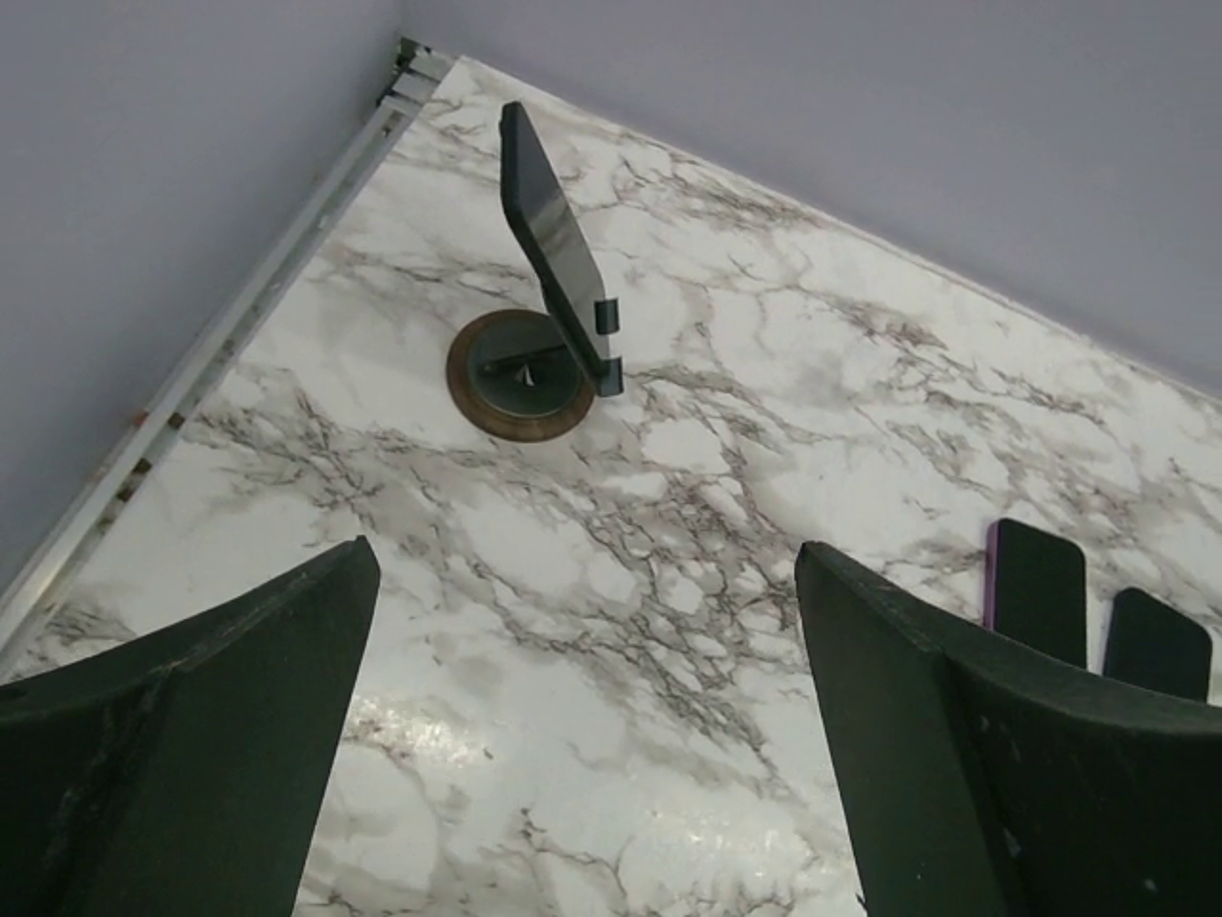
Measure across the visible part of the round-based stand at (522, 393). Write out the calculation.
Actual span ~ 9.0 cm
Endpoints: (478, 320), (549, 438)
Span in pixels = sqrt((549 - 478)**2 + (438 - 320)**2) = 138 px
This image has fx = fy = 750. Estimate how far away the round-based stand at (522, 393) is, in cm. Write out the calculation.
Depth = focal length * actual span / span in pixels = 750 * 9.0 / 138 = 48.9 cm
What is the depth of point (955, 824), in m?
0.08
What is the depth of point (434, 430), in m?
0.44
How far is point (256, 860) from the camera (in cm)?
10.1
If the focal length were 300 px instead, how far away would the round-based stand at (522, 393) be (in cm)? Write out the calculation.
Depth = focal length * actual span / span in pixels = 300 * 9.0 / 138 = 19.6 cm
